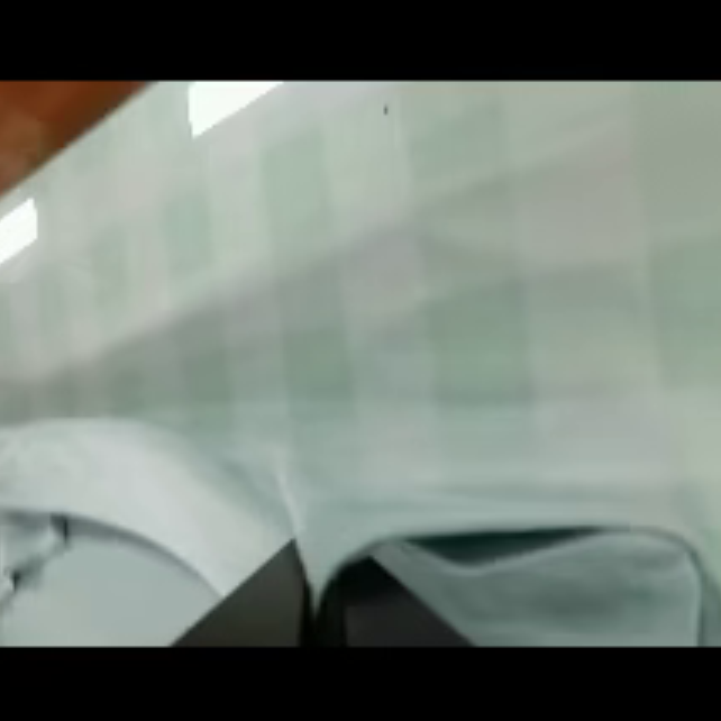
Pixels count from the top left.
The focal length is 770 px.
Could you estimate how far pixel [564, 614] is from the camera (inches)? ~9.7 inches
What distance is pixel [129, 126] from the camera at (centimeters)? ~40.3 centimeters
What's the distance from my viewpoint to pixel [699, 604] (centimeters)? ~22.0 centimeters
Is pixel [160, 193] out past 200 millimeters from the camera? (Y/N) Y
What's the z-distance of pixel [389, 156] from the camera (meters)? ~0.286 meters
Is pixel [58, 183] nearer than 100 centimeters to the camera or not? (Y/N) Y
